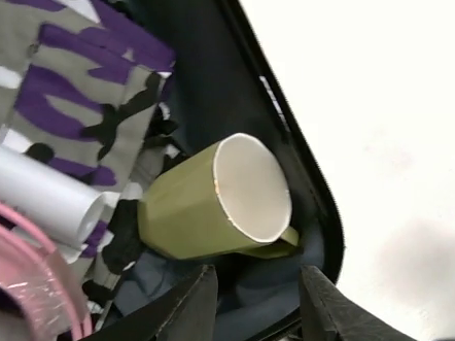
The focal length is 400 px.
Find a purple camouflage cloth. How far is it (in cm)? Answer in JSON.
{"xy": [53, 89], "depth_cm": 30.4}
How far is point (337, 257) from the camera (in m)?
0.293
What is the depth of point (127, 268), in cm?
32.9
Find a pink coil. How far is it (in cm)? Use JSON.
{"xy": [1, 274], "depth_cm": 21.0}
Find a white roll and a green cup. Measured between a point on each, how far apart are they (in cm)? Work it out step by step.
White roll: at (22, 180), depth: about 27.6 cm
Green cup: at (217, 197), depth: about 26.3 cm
Offset across the image: about 13.8 cm
Depth offset = 27.6 - 26.3 = 1.3 cm
Distance = sqrt(offset across the image^2 + depth offset^2) = sqrt(13.8^2 + 1.3^2) = 13.9 cm
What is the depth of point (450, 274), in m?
0.443
